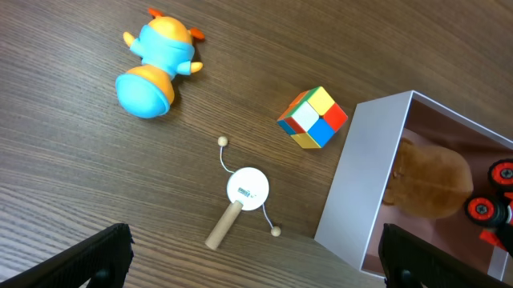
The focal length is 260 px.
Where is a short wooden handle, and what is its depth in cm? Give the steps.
Position in the image: (228, 217)
Endpoints: (209, 247), (238, 201)
Size in pixels = √((238 - 209)² + (247 - 201)²) = 54 px
Physical size ≈ 5.8 cm
Depth = focal length · physical size / size in pixels = 260 · 5.8 / 54 = 27.9 cm
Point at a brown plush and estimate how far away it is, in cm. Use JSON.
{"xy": [430, 187], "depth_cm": 29.5}
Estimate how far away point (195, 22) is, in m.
0.300
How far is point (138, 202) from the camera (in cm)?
28.1
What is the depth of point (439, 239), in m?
0.376
